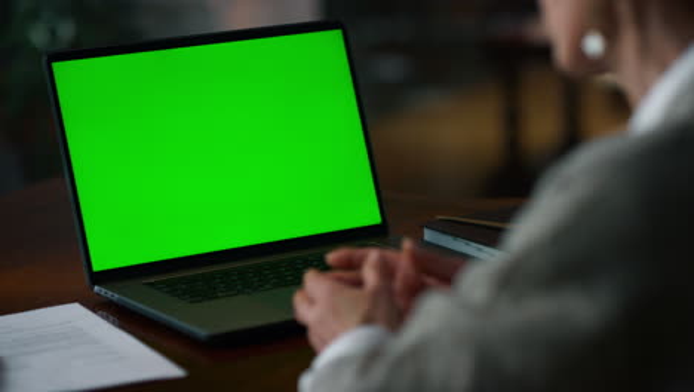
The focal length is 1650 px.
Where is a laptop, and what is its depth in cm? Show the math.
Position in the image: (215, 171)
Endpoints: (70, 189), (369, 153)
Size in the image = sqrt((369 - 70)^2 + (189 - 153)^2) = 301 px
Physical size: about 33.4 cm
Depth = focal length * physical size / size in the image = 1650 * 33.4 / 301 = 183.1 cm
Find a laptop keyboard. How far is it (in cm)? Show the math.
Position in the image: (239, 279)
Endpoints: (146, 284), (326, 265)
Size in the image = sqrt((326 - 146)^2 + (284 - 265)^2) = 181 px
Physical size: about 19.1 cm
Depth = focal length * physical size / size in the image = 1650 * 19.1 / 181 = 174.1 cm
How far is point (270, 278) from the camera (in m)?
1.733
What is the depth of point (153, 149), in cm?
181.4
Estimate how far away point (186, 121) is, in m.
1.836
